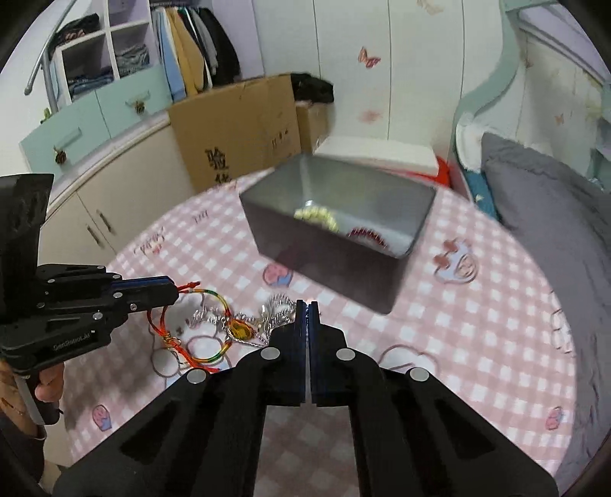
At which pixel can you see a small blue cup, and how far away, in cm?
No small blue cup in view, so I can't say.
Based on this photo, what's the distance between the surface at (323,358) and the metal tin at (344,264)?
8.8 cm
